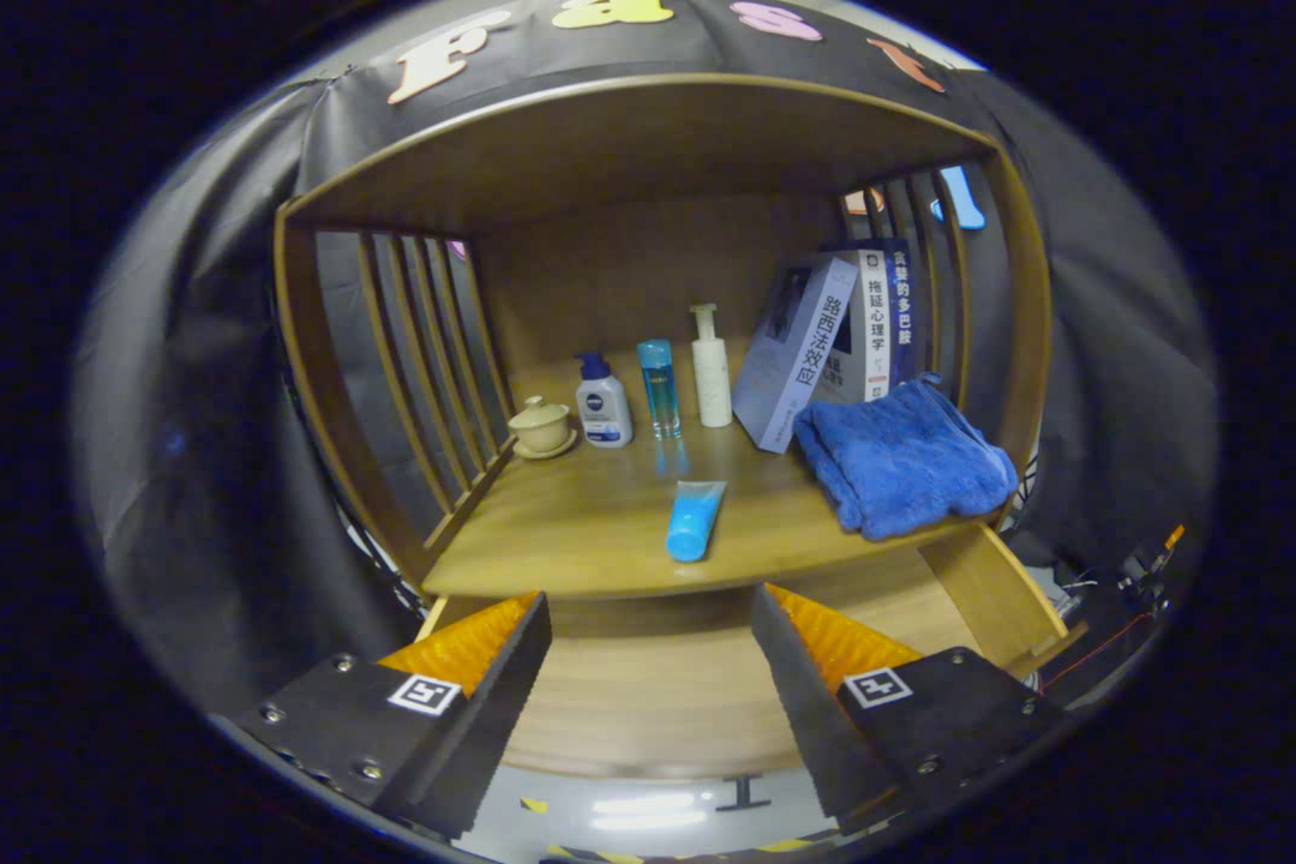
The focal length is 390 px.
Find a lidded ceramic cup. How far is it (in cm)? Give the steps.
Position in the image: (541, 427)
Endpoints: (512, 436), (572, 418)
Size in pixels = √((572 − 512)² + (436 − 418)²) = 63 px
True size ≈ 8.4 cm
Depth = focal length × true size / size in pixels = 390 × 8.4 / 63 = 52.0 cm
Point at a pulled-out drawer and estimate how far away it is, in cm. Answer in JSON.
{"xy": [646, 708], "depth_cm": 27.5}
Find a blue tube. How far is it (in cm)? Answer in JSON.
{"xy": [694, 521], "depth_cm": 28.9}
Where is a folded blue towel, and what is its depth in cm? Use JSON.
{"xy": [903, 462], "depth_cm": 26.7}
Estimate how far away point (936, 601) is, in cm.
30.9
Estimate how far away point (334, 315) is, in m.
0.46
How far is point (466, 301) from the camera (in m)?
0.47
